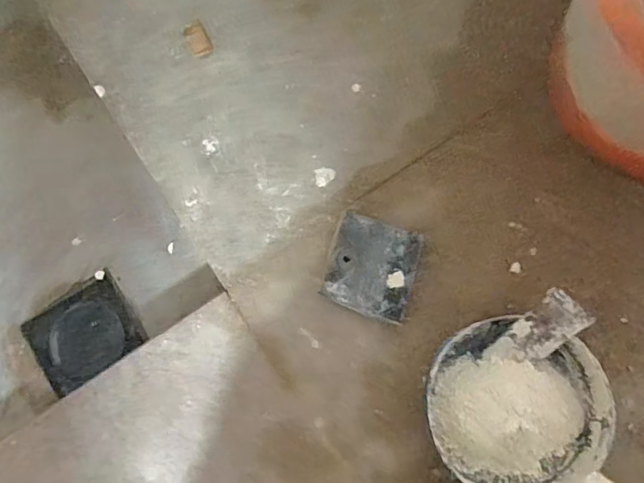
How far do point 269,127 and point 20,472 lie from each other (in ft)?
1.160

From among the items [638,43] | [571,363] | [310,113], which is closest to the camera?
[638,43]

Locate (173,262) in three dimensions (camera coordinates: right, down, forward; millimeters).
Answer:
(-157, 22, 542)

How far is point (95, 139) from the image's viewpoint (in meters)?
0.561

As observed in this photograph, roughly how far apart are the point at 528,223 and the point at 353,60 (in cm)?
22.0

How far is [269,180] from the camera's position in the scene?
46.3 cm

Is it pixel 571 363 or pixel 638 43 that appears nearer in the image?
pixel 638 43

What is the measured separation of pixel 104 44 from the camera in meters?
0.490

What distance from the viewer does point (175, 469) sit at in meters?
0.420

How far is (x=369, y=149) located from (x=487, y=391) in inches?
9.02

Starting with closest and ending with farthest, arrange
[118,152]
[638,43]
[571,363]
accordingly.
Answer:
[638,43] < [571,363] < [118,152]

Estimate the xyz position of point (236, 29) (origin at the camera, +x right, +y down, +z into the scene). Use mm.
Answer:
(-82, -202, 490)

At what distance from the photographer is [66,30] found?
49.6 centimetres

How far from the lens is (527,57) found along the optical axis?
18.78 inches

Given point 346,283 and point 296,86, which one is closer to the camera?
point 346,283

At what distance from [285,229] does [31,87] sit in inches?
14.26

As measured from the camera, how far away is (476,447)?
0.406 metres

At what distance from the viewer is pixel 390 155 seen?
1.526 feet

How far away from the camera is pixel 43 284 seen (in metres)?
0.540

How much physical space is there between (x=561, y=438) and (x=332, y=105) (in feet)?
1.141

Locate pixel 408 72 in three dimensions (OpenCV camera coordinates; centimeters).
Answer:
(8.1, -15.8, 48.0)

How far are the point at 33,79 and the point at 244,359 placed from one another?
1.361 ft

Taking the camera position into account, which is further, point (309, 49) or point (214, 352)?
point (309, 49)
